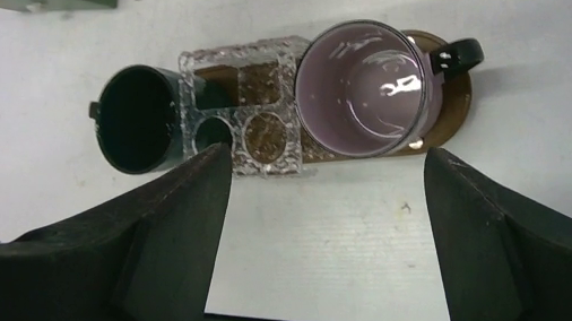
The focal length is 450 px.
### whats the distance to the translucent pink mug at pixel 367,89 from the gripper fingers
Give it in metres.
roughly 0.212 metres

